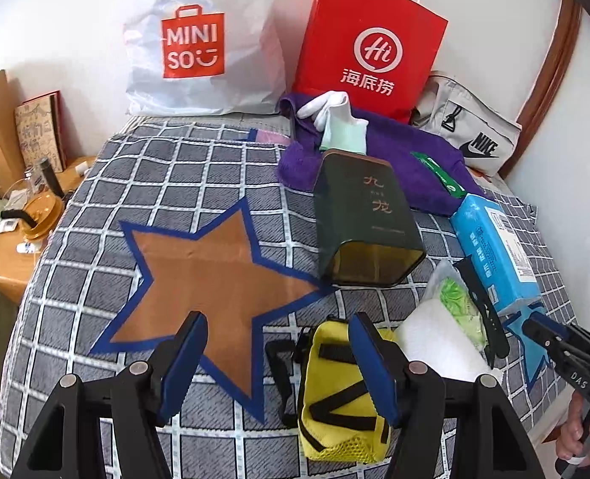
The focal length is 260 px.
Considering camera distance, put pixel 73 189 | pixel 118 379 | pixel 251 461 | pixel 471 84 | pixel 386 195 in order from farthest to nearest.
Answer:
pixel 471 84 > pixel 73 189 > pixel 386 195 > pixel 251 461 > pixel 118 379

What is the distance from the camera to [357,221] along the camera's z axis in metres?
0.19

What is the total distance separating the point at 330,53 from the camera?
339 mm

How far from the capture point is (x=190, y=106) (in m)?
0.33

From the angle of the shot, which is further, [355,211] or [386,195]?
[386,195]

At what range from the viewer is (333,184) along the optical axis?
8.68 inches

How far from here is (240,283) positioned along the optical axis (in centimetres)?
20.3

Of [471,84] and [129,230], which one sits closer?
[129,230]

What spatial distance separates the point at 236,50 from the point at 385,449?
42.1cm

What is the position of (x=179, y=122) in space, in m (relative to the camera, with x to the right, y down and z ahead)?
(-0.166, -0.174, 0.326)

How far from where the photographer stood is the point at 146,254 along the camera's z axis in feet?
0.64

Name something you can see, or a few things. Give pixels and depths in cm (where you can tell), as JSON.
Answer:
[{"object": "white Miniso bag", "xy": [202, 44], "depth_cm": 23.8}, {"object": "yellow pouch", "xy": [338, 400], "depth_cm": 15.0}, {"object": "red paper bag", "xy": [371, 48], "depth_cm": 32.8}, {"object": "dark green box", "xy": [367, 218], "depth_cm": 19.6}, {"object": "checked bedspread", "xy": [181, 175], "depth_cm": 26.5}, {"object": "cluttered wooden nightstand", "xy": [12, 253]}]

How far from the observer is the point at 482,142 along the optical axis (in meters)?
0.44

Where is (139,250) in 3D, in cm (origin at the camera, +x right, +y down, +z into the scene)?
(-13.2, 0.9, 19.4)

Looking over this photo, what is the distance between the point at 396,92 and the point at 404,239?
0.35 m

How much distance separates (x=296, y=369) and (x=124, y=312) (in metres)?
0.14

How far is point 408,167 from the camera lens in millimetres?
387

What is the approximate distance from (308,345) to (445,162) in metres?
0.44
